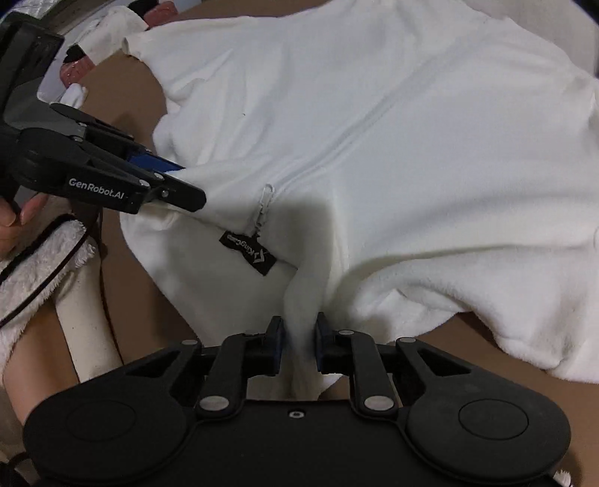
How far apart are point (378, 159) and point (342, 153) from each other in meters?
0.024

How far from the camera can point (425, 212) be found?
0.473 ft

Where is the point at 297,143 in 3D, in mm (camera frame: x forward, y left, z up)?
(180, -2, 80)

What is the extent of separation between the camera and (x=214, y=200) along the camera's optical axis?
0.180 m

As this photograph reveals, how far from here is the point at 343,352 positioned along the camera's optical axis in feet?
0.299

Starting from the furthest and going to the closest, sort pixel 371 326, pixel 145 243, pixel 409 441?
1. pixel 145 243
2. pixel 371 326
3. pixel 409 441

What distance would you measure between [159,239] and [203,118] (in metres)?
0.108

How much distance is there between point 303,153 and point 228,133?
0.229ft

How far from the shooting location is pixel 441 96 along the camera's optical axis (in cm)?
15.5

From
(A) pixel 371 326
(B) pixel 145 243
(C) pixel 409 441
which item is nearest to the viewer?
(C) pixel 409 441

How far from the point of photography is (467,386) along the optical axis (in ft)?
0.183

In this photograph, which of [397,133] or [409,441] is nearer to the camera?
[409,441]

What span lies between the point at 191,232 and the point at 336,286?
4.38 inches

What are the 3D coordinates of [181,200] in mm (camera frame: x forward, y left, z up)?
(166, 73, 37)

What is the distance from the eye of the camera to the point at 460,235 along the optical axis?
133mm

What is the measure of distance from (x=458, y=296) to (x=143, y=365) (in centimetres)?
14.2

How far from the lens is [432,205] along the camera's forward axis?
5.66 inches

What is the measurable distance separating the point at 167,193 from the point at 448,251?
170mm

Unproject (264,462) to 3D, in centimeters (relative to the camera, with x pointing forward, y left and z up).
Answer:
(3.9, 0.5, -3.6)

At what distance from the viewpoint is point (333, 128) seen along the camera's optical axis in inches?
6.93

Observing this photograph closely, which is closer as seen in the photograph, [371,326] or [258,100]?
[371,326]

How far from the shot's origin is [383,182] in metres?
0.157

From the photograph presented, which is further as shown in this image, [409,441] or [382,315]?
[382,315]
